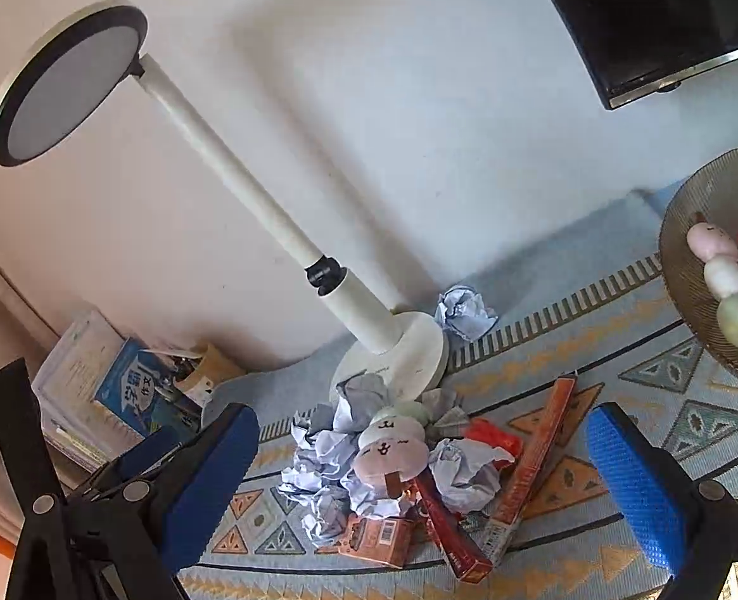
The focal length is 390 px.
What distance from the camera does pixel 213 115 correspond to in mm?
362

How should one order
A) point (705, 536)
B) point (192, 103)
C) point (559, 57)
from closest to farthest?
1. point (705, 536)
2. point (559, 57)
3. point (192, 103)

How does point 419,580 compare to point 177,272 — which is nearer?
point 419,580

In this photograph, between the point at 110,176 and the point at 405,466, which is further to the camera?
the point at 110,176

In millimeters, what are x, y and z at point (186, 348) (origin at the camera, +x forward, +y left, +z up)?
(614, 313, -82)

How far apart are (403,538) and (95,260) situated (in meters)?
0.591

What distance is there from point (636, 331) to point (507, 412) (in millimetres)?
124

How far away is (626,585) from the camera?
0.472ft

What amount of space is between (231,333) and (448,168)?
0.396 meters

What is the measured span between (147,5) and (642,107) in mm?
517

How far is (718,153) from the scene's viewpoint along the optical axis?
26.7cm

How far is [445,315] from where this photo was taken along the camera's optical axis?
378 mm

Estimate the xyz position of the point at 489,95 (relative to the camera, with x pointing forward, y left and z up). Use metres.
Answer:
(0.307, -0.104, 0.186)

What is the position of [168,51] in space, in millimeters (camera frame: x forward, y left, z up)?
(315, 224, 259)

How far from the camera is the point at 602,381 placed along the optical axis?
0.823 feet

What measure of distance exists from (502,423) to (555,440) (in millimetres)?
52

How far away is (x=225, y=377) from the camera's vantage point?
553 millimetres

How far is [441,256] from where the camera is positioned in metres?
0.432

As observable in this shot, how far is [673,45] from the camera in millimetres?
173

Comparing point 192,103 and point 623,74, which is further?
point 192,103

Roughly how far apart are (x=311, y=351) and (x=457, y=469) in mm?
354

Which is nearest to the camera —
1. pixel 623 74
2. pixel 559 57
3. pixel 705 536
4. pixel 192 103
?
pixel 705 536

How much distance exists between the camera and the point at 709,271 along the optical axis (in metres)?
0.194
